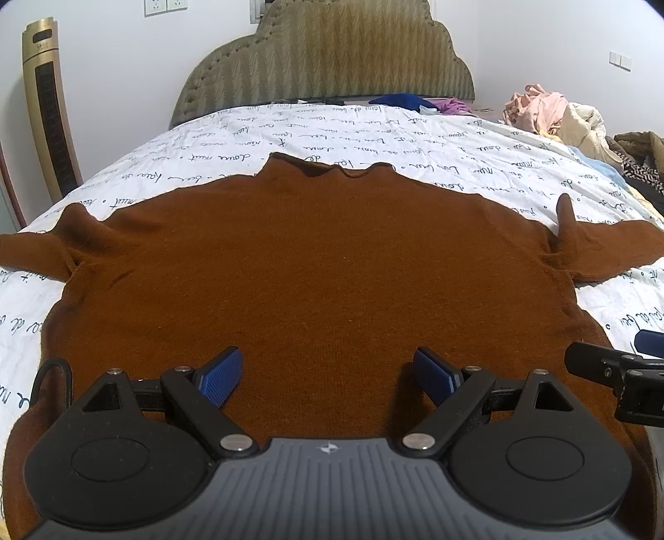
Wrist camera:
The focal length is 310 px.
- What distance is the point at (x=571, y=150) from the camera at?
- around 0.563 metres
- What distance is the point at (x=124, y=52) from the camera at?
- around 0.721 metres
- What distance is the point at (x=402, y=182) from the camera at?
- around 0.349 metres
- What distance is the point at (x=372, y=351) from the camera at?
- around 0.163 metres
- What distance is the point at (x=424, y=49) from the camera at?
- around 1.441 metres
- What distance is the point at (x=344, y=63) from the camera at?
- around 1.241 metres
